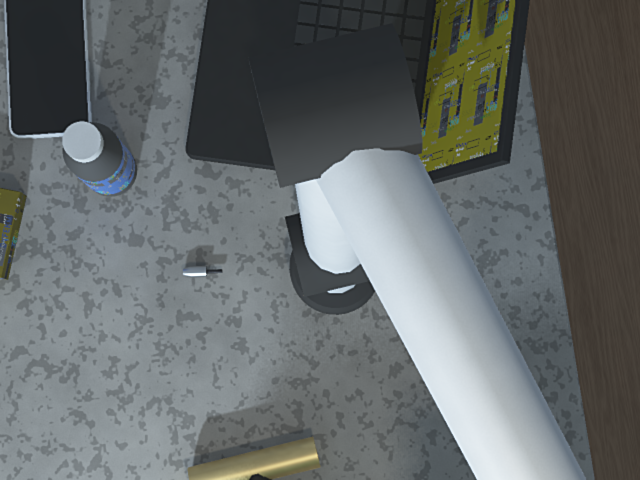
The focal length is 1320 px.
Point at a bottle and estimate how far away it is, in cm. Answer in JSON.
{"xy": [99, 158], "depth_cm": 104.8}
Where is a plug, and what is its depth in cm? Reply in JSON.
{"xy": [199, 271], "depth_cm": 115.1}
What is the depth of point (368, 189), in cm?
58.0
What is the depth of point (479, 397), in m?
0.601
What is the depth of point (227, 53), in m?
1.170
